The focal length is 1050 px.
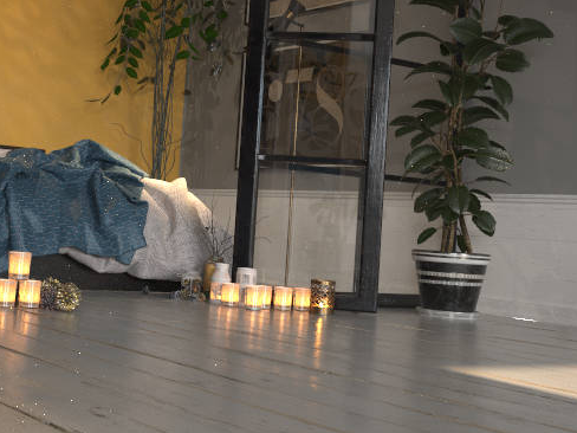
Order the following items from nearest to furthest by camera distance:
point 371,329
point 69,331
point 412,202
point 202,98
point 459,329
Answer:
point 69,331 → point 371,329 → point 459,329 → point 412,202 → point 202,98

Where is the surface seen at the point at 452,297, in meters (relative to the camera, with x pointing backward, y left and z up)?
(-4.82, -0.73, -0.36)

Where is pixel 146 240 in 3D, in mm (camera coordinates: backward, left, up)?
(-4774, 654, -112)

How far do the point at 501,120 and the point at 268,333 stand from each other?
2.37m

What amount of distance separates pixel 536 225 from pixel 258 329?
2.09 m

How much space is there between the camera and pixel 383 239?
206 inches

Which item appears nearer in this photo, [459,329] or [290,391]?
[290,391]

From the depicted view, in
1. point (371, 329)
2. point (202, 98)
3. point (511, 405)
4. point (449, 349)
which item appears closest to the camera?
point (511, 405)

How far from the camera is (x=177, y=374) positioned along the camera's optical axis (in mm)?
2338

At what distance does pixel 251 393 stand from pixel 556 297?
318 cm

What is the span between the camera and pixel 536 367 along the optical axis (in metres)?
3.08

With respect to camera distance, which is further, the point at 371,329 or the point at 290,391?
the point at 371,329

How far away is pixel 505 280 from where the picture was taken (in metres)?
5.28

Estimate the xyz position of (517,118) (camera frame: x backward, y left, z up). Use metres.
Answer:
(-5.28, -1.12, 0.48)

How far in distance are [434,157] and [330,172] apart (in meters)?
0.46

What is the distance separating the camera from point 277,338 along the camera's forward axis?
3.29 meters

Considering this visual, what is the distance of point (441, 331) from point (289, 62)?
55.5 inches

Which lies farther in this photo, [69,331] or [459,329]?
[459,329]

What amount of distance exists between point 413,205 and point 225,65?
240cm

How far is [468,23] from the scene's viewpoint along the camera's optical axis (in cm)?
454

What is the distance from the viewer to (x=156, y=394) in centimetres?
205

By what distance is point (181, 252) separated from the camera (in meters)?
4.87

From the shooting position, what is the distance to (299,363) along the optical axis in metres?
2.69
